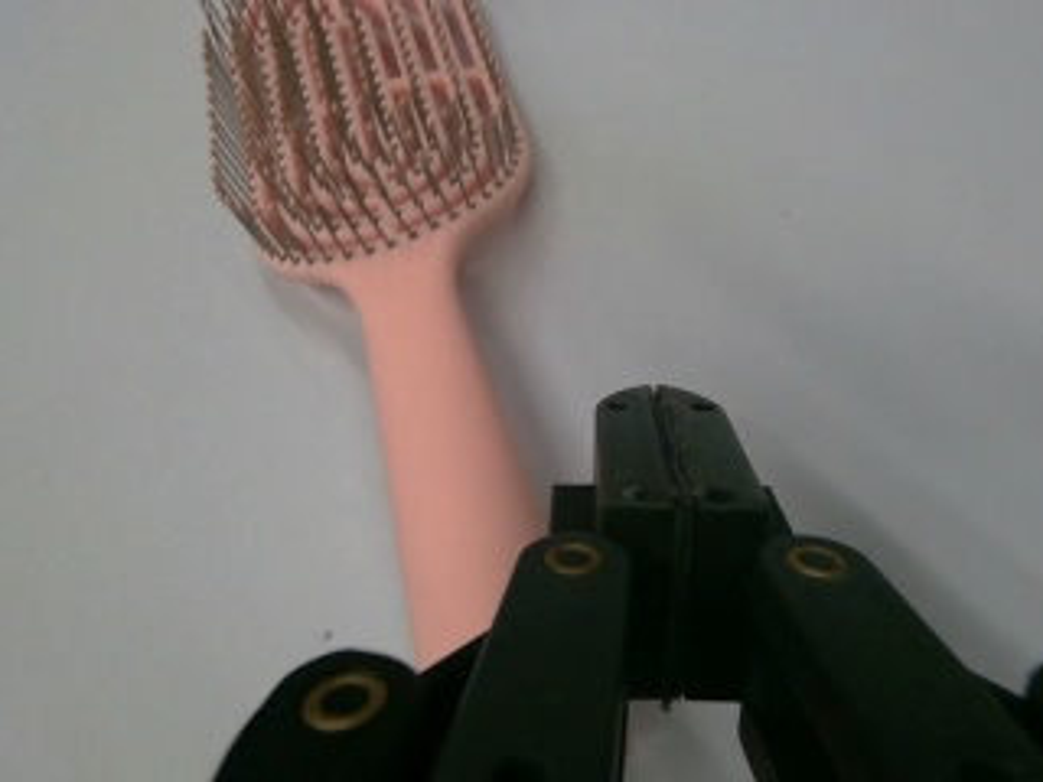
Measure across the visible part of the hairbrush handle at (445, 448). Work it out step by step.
Actual span ~ 2.1 cm
Edge pixels: (387, 460), (512, 436)
Span in the image = sqrt((512 - 387)**2 + (460 - 436)**2) = 127 px
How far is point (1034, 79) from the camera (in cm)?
17.2
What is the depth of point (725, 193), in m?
0.17
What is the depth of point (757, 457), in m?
0.14
